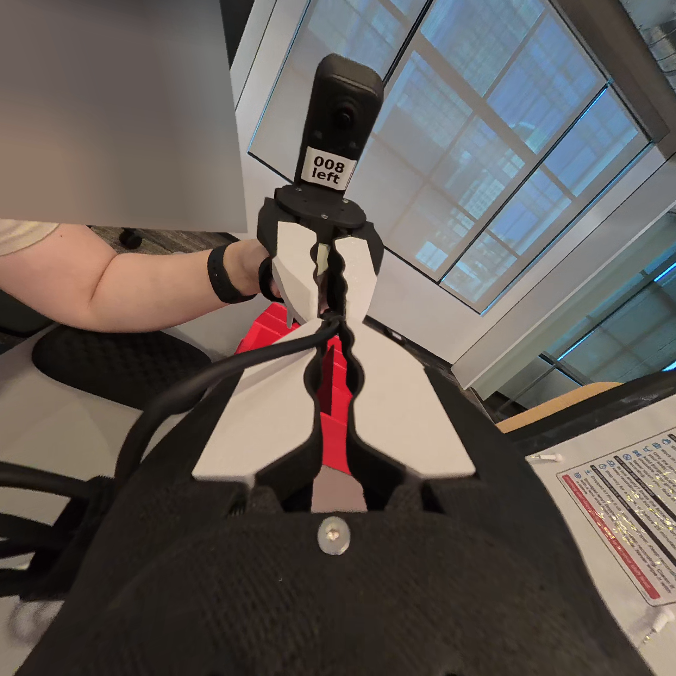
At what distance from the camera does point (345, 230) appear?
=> 0.7 feet
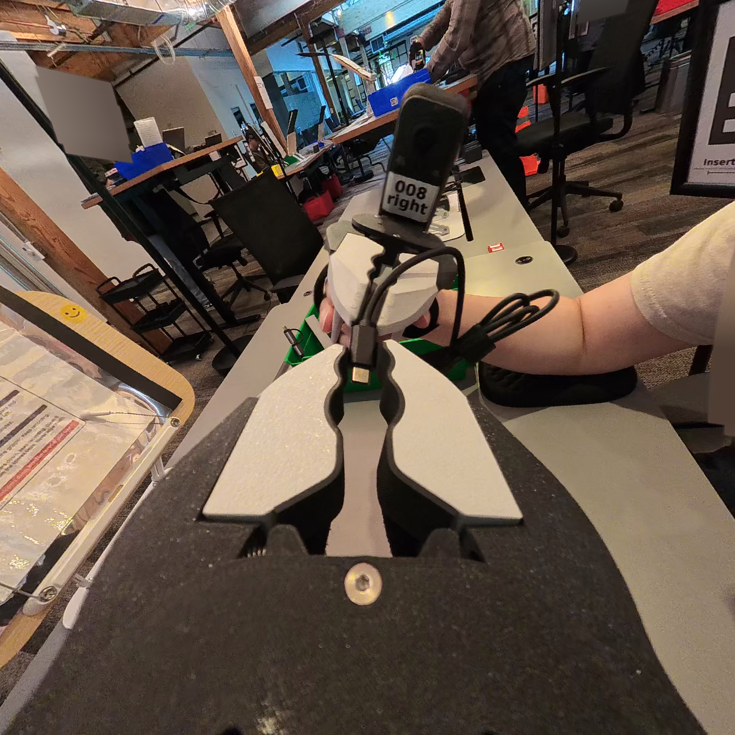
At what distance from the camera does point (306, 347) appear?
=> 1.9 feet
